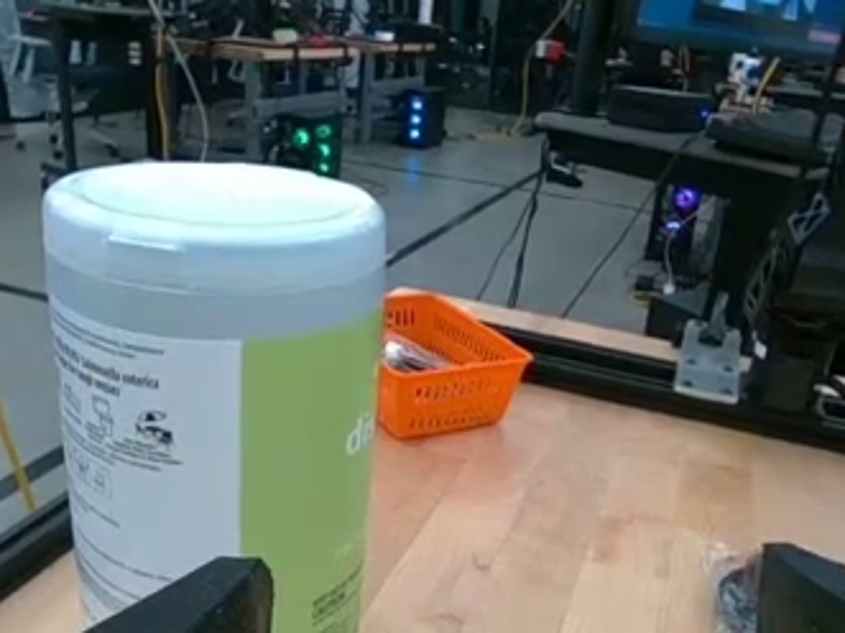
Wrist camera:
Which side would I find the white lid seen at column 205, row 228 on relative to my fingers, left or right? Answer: left
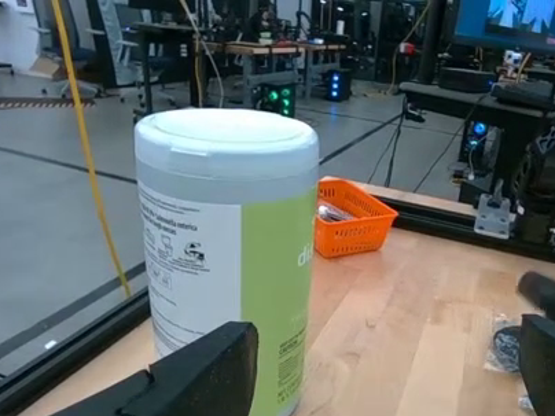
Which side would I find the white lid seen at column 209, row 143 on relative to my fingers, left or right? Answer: left
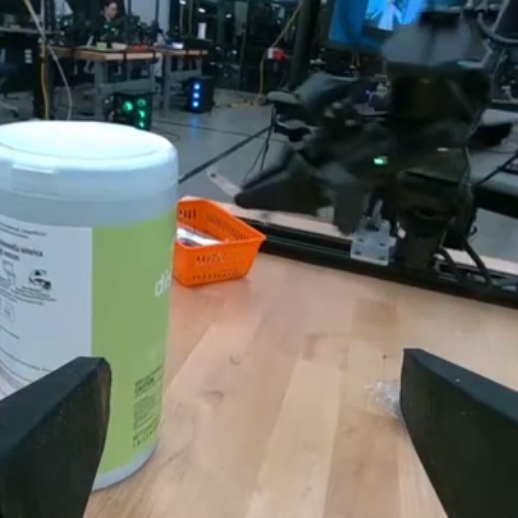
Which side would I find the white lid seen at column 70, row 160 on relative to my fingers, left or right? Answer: left
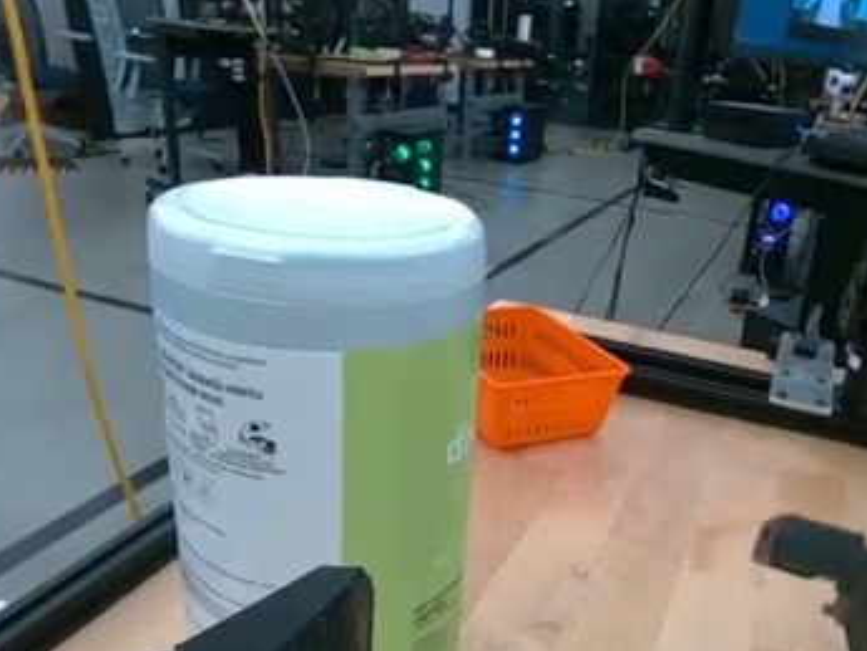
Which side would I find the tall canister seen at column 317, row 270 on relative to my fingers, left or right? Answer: left
